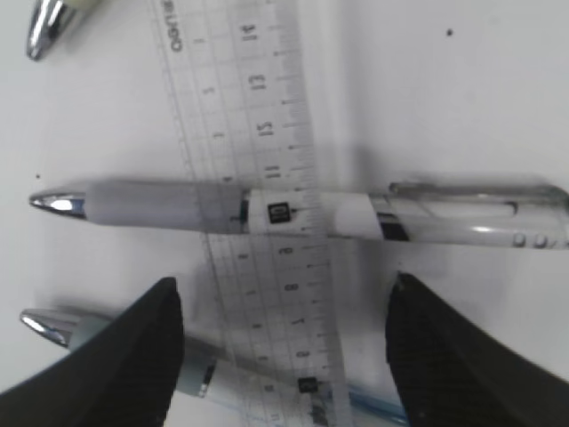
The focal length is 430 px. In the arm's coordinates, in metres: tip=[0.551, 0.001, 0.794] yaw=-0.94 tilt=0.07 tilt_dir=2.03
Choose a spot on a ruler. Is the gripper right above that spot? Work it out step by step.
Ruler: pixel (229, 55)
Going straight down, the gripper lands at: (281, 287)
Error right in the image ≈ -0.012 m
Error up in the image ≈ 0.061 m
Image right, in the arm's axes = (cos(yaw), sin(yaw)) = (cos(-0.94), sin(-0.94)) = (0.590, -0.808)
Image up, in the arm's axes = (-sin(yaw), cos(yaw)) = (0.808, 0.590)
Move = error right × image right + error up × image up = -0.012 × (0.590, -0.808) + 0.061 × (0.808, 0.590) = (0.042, 0.046) m
Goal = tip + move = (0.551, 0.001) + (0.042, 0.046) = (0.593, 0.047) m
Length of the move = √(0.042² + 0.046²) = 0.062 m
Lined up (within 0.02 m)? 0.062 ≥ 0.02, so no
